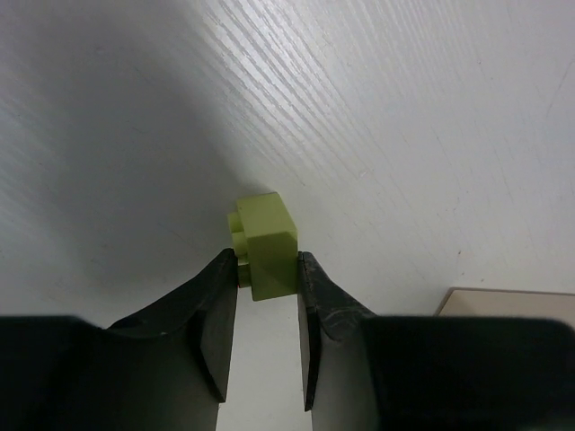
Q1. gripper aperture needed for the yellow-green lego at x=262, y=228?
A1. The real width of the yellow-green lego at x=262, y=228 is roughly 0.9 inches.

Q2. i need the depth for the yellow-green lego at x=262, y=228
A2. The picture puts the yellow-green lego at x=262, y=228 at a depth of 5.2 inches.

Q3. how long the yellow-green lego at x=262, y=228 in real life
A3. Lengthwise, the yellow-green lego at x=262, y=228 comes in at around 1.7 inches.

